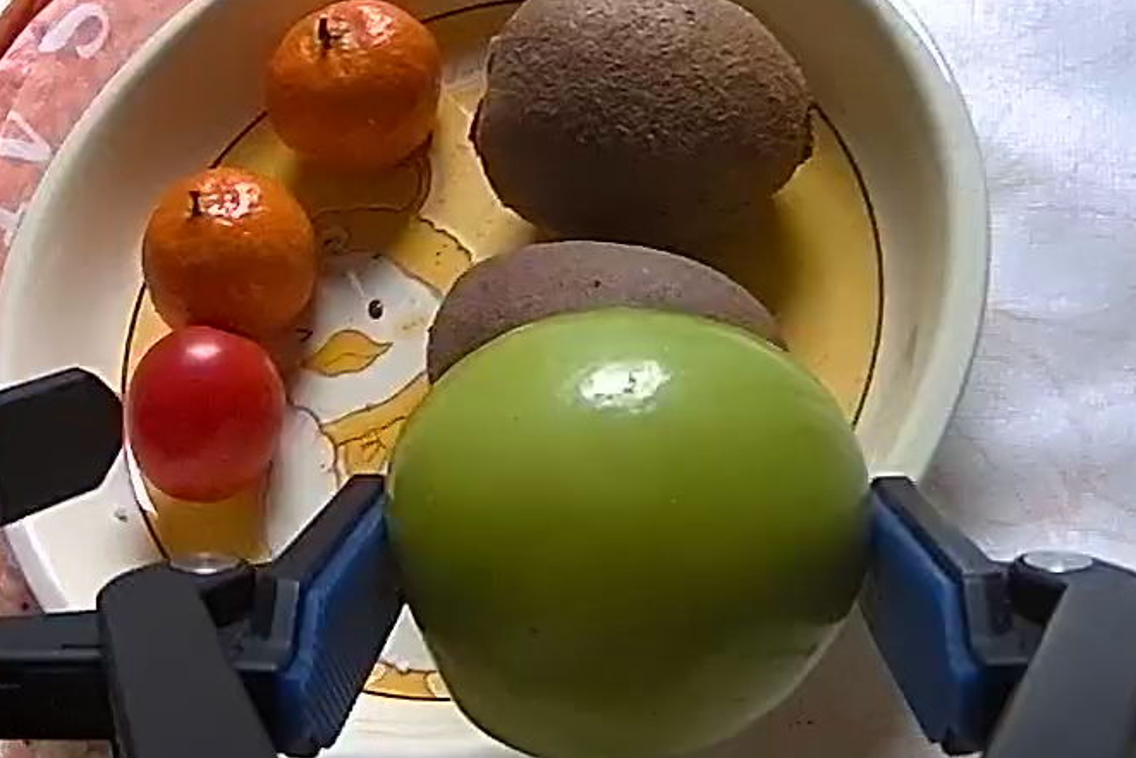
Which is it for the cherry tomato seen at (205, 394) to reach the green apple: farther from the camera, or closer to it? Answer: closer
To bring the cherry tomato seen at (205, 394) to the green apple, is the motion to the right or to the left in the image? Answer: right
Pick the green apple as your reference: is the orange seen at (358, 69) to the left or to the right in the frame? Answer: left
